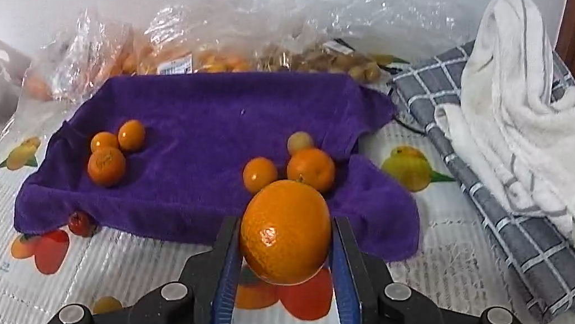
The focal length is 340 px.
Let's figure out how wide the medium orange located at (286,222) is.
3.0 centimetres
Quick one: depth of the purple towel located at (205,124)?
39.2 centimetres
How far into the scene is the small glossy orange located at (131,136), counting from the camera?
34.9 centimetres
